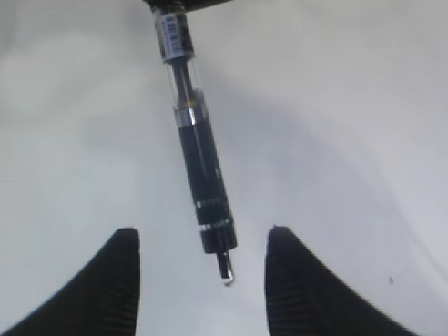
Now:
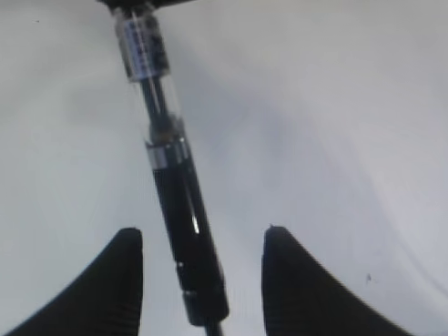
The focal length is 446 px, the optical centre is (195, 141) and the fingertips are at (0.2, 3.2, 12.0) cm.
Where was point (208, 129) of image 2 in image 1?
[230, 138]
